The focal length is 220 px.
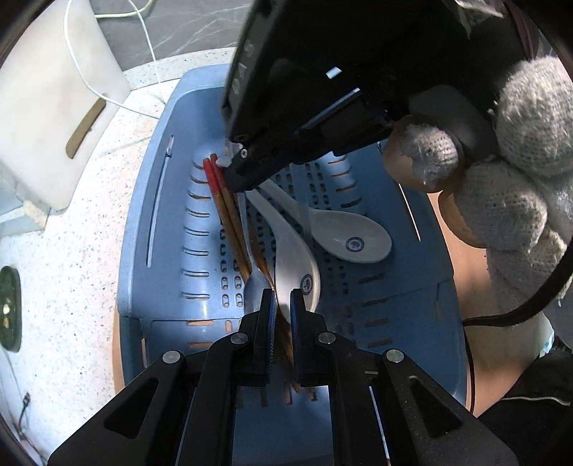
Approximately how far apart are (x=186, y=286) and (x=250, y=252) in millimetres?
56

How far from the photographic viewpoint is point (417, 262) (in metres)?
0.124

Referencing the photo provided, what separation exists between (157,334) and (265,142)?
0.375 ft

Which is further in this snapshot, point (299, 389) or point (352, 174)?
point (352, 174)

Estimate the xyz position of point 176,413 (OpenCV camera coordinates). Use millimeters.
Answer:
(-35, 57, 49)

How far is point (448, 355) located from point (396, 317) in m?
0.056

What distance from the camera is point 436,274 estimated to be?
10.6 cm

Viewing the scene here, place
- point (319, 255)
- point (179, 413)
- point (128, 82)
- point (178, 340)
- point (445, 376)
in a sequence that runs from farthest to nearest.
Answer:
point (128, 82) → point (319, 255) → point (178, 340) → point (445, 376) → point (179, 413)

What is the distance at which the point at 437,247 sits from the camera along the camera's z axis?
4.24 inches

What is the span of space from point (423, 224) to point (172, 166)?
0.179 m

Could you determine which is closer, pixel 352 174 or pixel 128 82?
pixel 352 174

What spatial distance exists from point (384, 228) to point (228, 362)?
145 mm

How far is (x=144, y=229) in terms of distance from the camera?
0.104 m

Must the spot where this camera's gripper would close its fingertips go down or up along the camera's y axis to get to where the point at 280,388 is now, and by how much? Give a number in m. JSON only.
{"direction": "down", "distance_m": 0.073}

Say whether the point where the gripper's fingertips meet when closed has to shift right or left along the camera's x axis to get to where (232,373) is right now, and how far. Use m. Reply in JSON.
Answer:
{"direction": "left", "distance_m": 0.017}

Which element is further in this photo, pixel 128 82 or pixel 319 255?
pixel 128 82

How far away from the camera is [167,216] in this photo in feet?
0.440

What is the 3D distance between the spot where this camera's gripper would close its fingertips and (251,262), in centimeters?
4.5

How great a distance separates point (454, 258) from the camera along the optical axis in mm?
165

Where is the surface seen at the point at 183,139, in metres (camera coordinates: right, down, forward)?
(-0.086, -0.086, 0.163)

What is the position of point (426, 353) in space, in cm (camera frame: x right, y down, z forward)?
(9.4, 7.5, 10.7)

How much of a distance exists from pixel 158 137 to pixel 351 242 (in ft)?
0.532

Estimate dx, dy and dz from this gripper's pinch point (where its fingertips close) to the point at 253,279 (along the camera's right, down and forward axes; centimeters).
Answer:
(-2.2, -0.5, 3.0)

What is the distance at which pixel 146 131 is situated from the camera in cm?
23.2

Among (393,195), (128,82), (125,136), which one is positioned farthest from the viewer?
(128,82)

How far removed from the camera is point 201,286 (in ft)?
0.512

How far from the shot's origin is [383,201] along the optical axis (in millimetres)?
159
